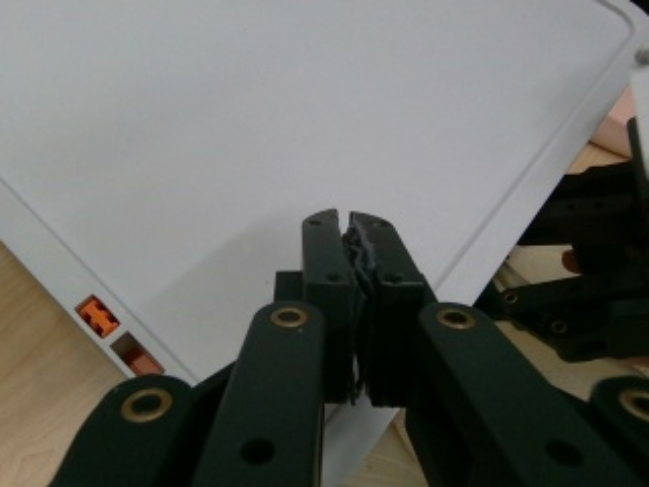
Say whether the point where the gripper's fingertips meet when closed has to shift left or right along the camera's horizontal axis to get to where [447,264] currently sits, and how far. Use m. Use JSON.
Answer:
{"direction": "right", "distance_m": 0.035}

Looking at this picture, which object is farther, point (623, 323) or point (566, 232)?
point (566, 232)

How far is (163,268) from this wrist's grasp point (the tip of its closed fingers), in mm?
54

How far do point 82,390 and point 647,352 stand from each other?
265mm

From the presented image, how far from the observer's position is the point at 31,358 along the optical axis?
0.791 ft

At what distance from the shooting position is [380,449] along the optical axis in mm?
254

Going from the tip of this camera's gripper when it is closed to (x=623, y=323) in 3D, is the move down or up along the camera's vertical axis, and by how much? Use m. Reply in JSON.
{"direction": "down", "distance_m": 0.026}

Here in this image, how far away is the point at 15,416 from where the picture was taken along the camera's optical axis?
226mm

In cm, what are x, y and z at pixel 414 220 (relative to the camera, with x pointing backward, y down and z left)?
(-14.8, -0.8, -3.0)

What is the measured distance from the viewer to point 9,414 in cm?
22.6

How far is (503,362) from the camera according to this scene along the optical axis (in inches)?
2.48

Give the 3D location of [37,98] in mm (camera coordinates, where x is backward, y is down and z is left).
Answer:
(-147, -51, 100)

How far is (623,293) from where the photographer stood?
16.1cm

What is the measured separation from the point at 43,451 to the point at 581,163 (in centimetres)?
45.4

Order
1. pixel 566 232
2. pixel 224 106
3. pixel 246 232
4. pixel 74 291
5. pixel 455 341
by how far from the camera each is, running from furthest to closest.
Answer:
pixel 566 232
pixel 224 106
pixel 246 232
pixel 74 291
pixel 455 341

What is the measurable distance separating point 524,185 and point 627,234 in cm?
6.9

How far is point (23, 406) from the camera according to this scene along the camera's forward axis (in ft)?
0.75

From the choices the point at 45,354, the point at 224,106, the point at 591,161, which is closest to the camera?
the point at 224,106

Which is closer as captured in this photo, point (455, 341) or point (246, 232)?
point (455, 341)

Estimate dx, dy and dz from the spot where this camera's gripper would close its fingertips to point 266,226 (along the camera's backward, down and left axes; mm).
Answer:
(-28, -7, 22)

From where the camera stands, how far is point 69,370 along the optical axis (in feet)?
0.79

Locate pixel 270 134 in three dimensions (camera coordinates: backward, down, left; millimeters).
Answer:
(-157, -39, 19)

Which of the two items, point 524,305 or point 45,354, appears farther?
point 45,354

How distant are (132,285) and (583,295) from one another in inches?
6.20

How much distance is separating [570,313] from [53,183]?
0.19 meters

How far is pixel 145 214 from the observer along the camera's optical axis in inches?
5.29

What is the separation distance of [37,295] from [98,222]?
0.17 metres
